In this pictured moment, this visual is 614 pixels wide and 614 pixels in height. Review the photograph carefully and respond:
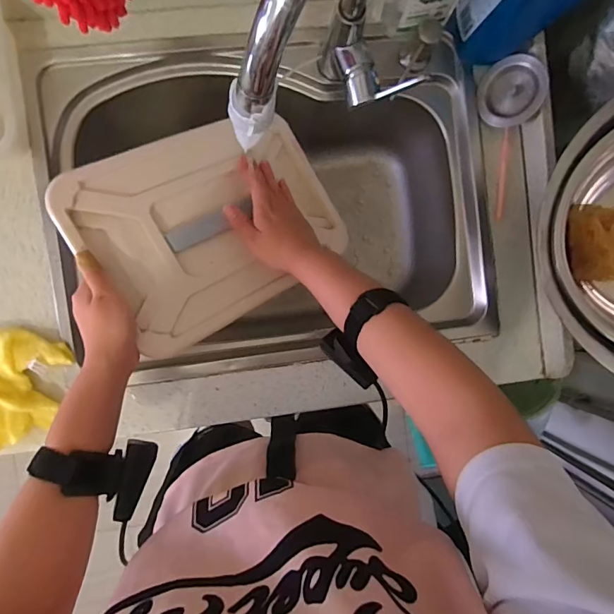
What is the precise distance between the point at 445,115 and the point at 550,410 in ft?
2.322

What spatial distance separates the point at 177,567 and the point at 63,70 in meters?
0.568

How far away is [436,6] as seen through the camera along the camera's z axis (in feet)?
1.693

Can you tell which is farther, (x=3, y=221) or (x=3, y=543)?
(x=3, y=221)

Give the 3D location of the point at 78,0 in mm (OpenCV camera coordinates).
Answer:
(-174, -233, 331)

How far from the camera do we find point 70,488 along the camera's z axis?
0.360m

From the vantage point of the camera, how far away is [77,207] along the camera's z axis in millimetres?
443

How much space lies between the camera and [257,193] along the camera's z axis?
0.500m

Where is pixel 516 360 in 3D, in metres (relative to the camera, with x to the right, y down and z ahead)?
(0.290, 0.074, 0.602)

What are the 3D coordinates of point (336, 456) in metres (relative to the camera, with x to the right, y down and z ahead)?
(0.032, 0.160, 0.465)

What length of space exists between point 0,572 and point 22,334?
29.4cm

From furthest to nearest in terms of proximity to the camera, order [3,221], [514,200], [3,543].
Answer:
[514,200]
[3,221]
[3,543]

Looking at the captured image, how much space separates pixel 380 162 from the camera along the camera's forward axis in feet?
2.439

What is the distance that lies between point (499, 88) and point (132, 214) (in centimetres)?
48.6

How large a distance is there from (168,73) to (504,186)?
0.471 m

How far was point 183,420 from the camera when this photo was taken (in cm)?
57.0

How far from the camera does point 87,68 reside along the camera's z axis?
546mm

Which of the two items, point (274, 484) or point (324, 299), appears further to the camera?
point (324, 299)

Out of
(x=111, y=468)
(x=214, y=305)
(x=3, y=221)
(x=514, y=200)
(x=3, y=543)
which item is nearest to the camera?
(x=3, y=543)

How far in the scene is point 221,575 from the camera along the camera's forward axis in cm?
27.9

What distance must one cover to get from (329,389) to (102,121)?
0.461 meters

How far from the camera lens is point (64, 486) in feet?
1.164

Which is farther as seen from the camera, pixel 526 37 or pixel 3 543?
pixel 526 37
